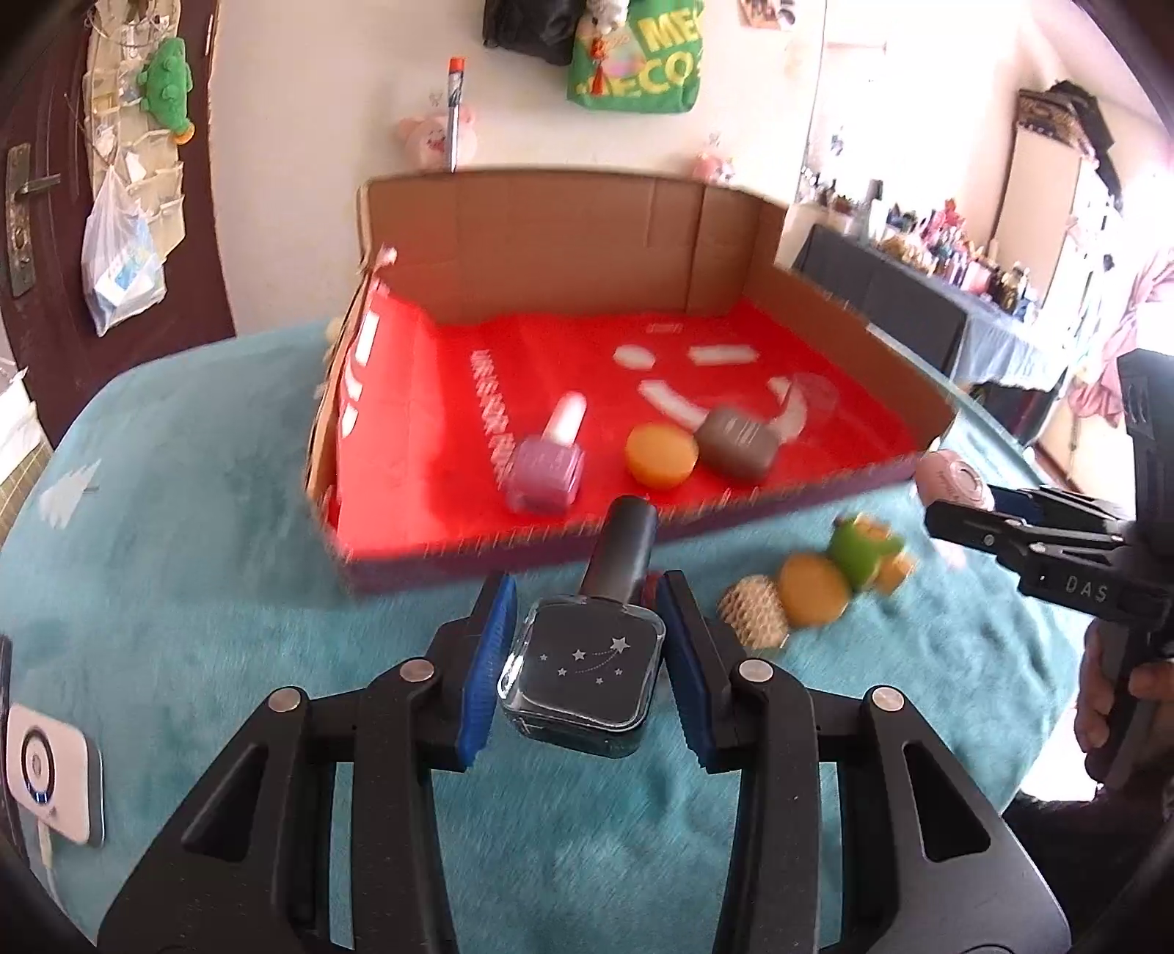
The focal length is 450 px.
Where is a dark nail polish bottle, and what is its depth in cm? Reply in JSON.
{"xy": [584, 672], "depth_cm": 9.1}
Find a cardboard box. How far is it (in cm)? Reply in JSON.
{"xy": [558, 243], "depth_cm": 34.0}
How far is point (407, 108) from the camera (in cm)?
78.9
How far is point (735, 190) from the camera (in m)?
0.337
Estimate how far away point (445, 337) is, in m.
0.342
